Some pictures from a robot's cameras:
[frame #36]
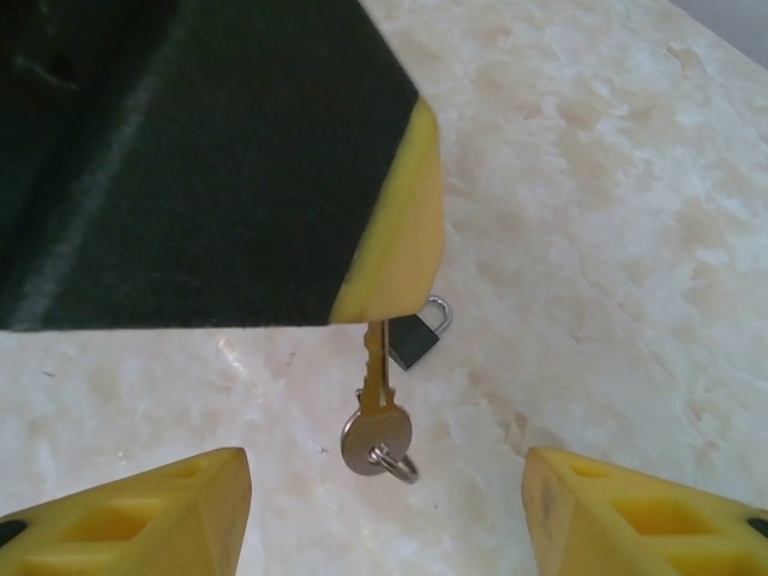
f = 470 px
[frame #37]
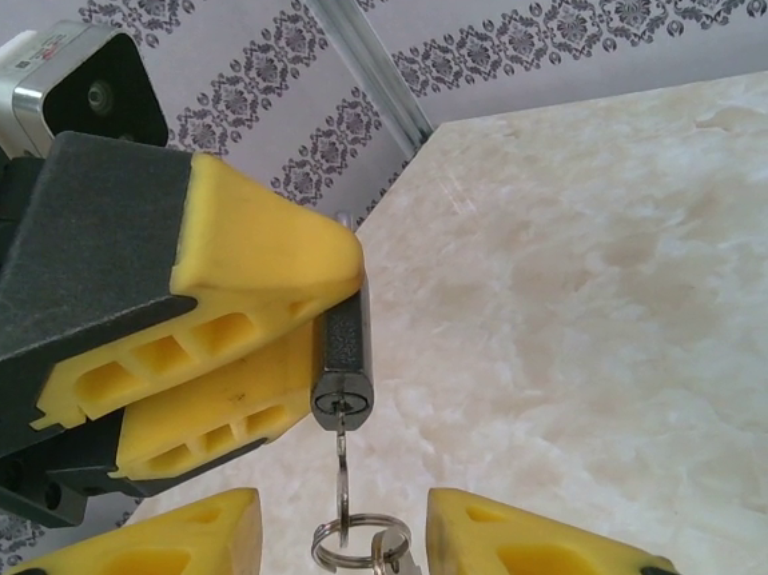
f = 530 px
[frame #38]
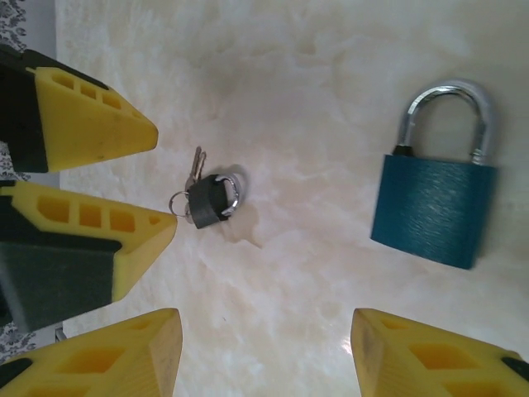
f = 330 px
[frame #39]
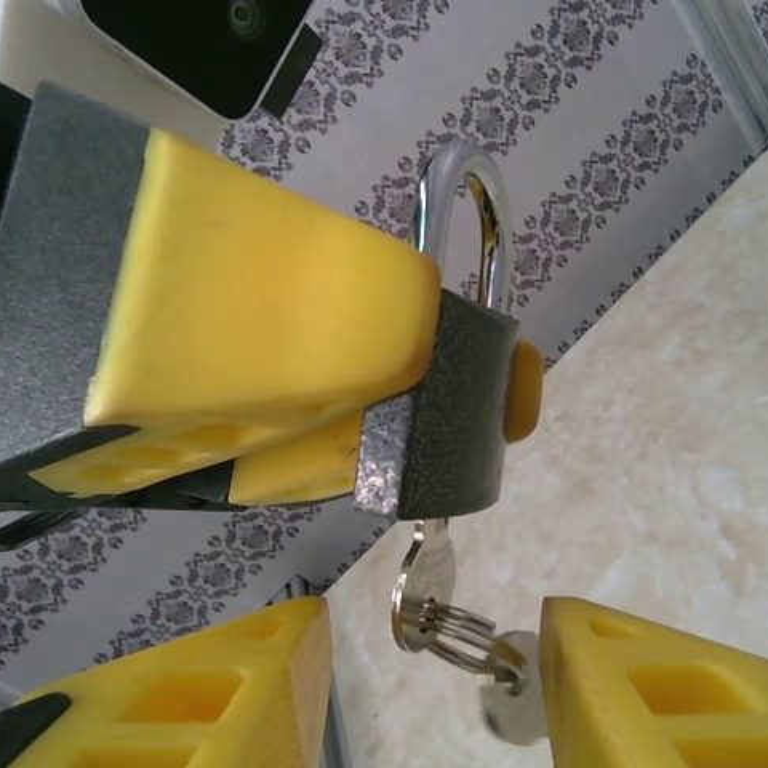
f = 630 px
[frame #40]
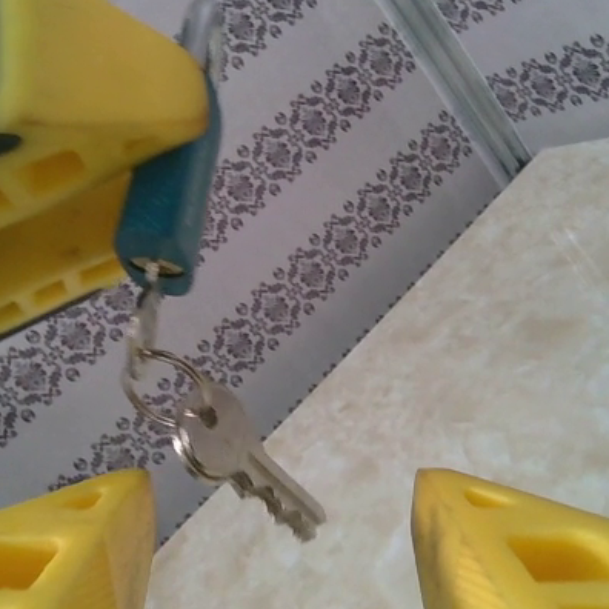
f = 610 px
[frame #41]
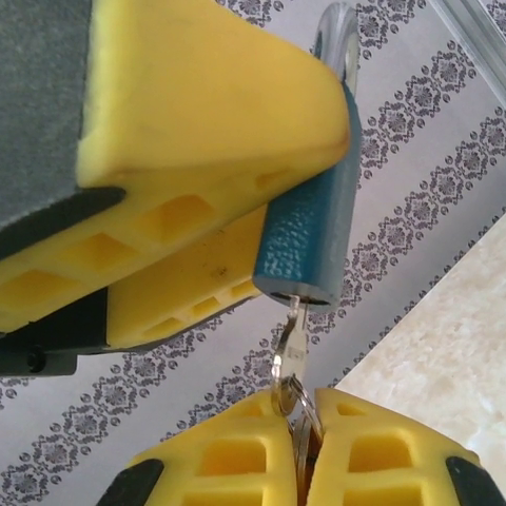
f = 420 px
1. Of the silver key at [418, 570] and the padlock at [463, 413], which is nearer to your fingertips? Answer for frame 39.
silver key
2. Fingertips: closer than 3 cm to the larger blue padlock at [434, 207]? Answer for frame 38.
nope
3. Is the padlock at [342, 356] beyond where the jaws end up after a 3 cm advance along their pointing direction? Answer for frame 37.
nope
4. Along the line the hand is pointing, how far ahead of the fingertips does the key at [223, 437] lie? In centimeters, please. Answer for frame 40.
1.9
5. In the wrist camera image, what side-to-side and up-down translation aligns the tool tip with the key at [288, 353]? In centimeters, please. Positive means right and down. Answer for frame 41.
-0.2, -2.2
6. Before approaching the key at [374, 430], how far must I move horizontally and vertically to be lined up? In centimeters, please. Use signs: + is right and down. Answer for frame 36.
-0.3, -0.4
